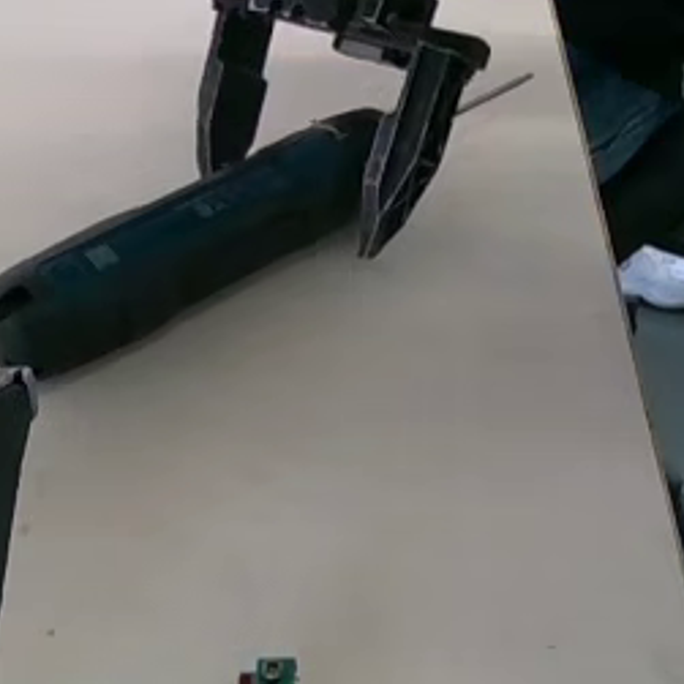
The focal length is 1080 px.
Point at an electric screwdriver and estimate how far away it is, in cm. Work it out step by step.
Position in the image: (118, 279)
Edges: (167, 198), (214, 293)
Span in pixels = √((214 - 167)² + (293 - 198)²) = 106 px
True span ≈ 3.5 cm
Depth = focal length · true span / span in pixels = 1080 · 3.5 / 106 = 35.7 cm
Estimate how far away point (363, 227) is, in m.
0.373
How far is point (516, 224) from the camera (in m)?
0.409
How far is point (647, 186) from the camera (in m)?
1.012
